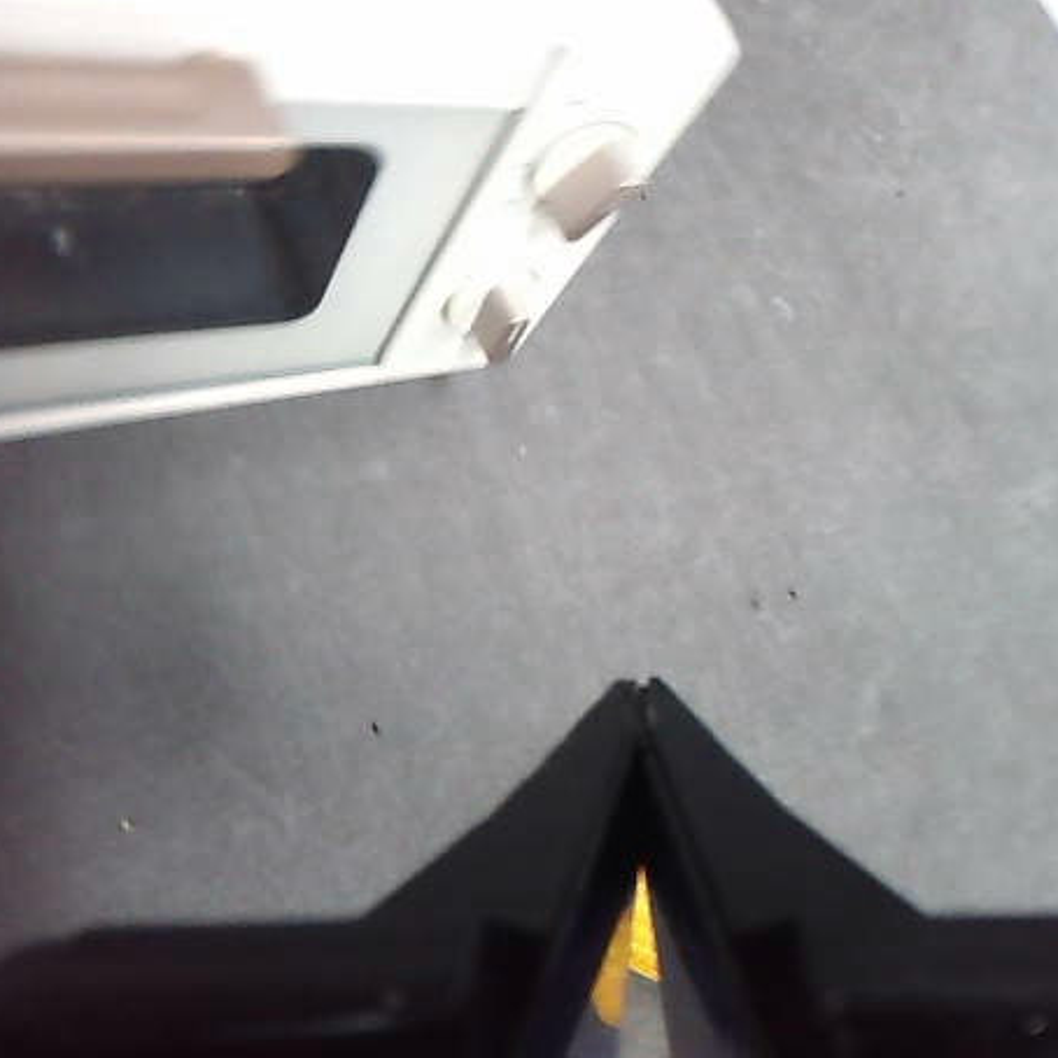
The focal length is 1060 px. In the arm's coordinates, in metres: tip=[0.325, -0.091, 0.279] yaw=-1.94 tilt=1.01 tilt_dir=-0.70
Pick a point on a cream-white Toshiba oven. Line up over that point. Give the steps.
Cream-white Toshiba oven: at (187, 173)
Spot straight below the gripper: (238, 1027)
Offset right in the image ≈ -0.071 m
Offset up in the image ≈ 0.143 m
Image right, in the arm's axes = (cos(yaw), sin(yaw)) = (cos(-1.94), sin(-1.94)) = (-0.361, -0.933)
Image up, in the arm's axes = (-sin(yaw), cos(yaw)) = (0.933, -0.361)
Move = offset right × image right + offset up × image up = -0.071 × (-0.361, -0.933) + 0.143 × (0.933, -0.361) = (0.159, 0.015) m
Goal = tip + move = (0.325, -0.091) + (0.159, 0.015) = (0.484, -0.076) m
Distance to move = √(0.159² + 0.015²) = 0.160 m
Lined up already (within 0.02 m)? 0.160 ≥ 0.02, so no
